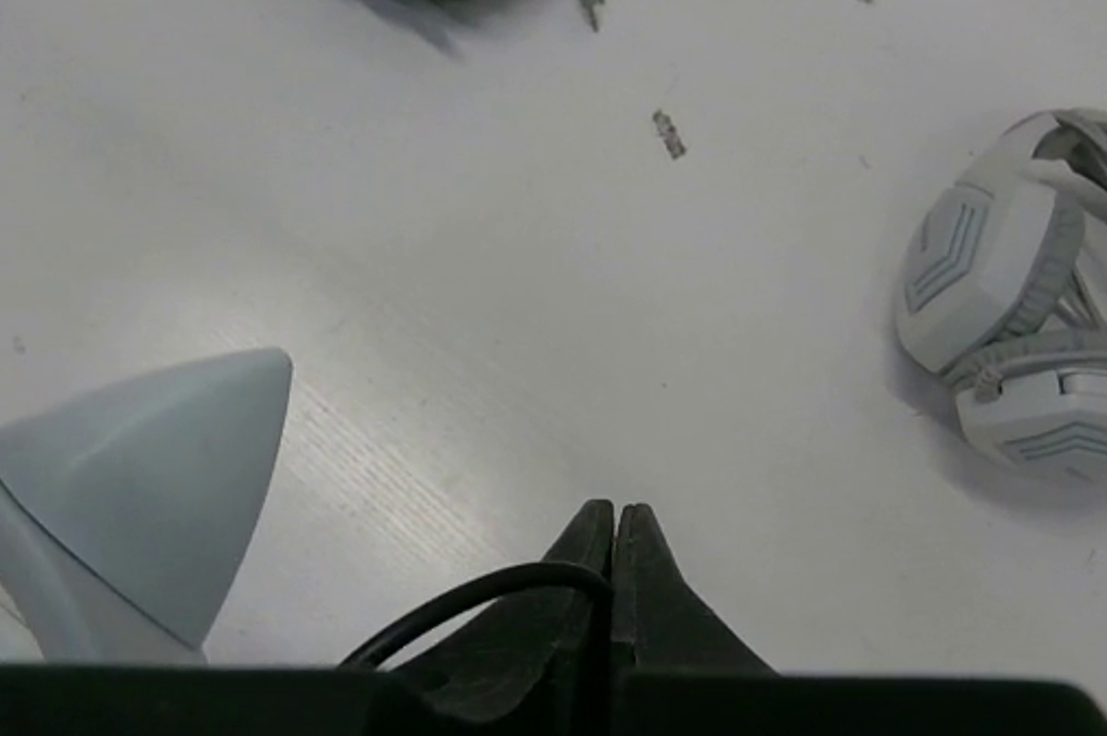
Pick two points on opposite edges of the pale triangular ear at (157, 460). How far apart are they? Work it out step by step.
Real size ≈ 4.1 cm
Edges: (79, 558), (245, 354)
Size in the image = √((245 - 79)² + (558 - 354)²) = 263 px
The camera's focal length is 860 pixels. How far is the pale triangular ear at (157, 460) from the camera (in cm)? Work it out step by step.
Depth = focal length · real size / size in the image = 860 · 4.1 / 263 = 13.4 cm
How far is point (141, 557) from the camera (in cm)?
13.1
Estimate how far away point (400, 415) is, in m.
0.409
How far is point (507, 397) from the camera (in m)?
0.420
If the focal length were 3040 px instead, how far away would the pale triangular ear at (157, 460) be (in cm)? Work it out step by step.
Depth = focal length · real size / size in the image = 3040 · 4.1 / 263 = 47.4 cm
